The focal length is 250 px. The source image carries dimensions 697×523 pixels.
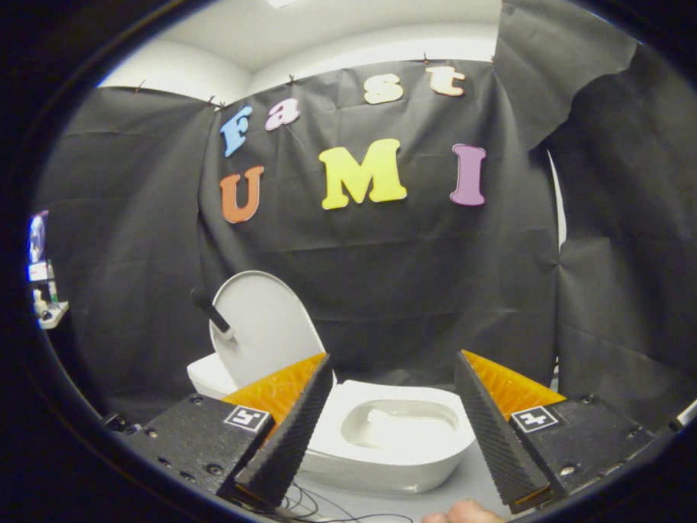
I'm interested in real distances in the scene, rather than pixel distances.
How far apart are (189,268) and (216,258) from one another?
20.2cm

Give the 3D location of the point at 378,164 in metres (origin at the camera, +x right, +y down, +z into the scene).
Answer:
(0.119, -0.511, 1.056)

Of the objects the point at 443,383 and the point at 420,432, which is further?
the point at 443,383

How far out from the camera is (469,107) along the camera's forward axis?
0.887 meters

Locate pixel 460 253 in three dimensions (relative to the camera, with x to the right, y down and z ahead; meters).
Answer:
(0.484, -0.039, 1.003)

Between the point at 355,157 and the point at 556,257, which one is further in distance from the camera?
the point at 355,157

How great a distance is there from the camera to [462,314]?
1.030m

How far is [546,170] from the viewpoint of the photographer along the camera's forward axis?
723 mm

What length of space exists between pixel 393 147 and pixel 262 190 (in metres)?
0.728

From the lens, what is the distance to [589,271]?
53.2 centimetres

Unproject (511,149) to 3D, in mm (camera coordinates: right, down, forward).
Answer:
(700, -592, 820)

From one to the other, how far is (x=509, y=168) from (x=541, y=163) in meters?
0.158

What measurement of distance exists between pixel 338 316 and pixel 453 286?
572mm

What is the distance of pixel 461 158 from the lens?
3.052 ft

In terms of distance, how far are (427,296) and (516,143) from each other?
0.925m

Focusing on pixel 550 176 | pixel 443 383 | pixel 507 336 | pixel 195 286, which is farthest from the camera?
pixel 195 286

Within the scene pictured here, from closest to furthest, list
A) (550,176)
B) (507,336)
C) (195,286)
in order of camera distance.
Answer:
(550,176), (507,336), (195,286)

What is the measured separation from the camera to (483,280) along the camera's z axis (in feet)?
3.203

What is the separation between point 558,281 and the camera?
0.728m

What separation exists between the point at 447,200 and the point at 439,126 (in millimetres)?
436

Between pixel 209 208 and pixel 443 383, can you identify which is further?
pixel 209 208

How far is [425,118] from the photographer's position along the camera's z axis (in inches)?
37.41

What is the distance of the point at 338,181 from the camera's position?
1119 mm
